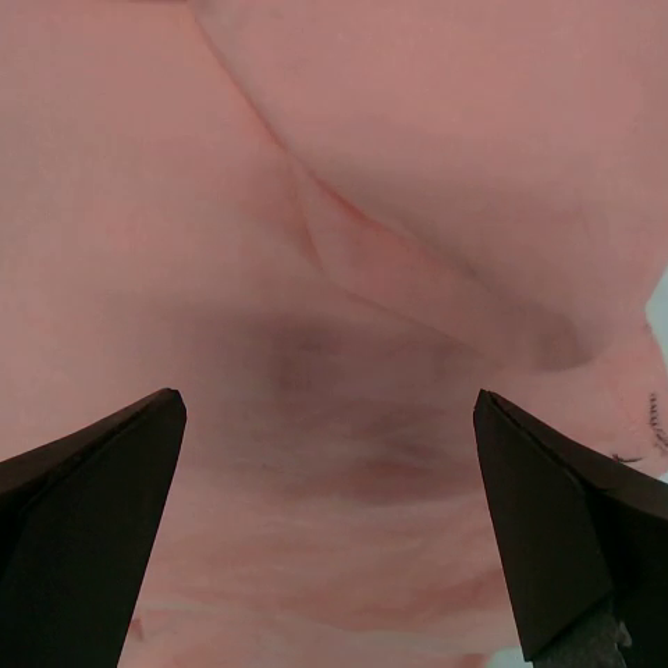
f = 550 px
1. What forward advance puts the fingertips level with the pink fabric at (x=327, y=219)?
87 mm
